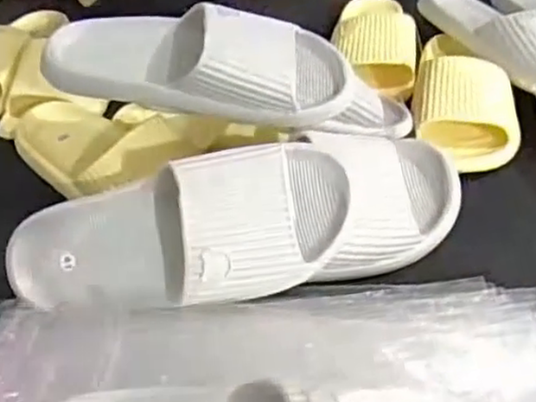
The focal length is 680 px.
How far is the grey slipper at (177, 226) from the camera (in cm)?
49.5
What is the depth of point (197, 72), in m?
0.553
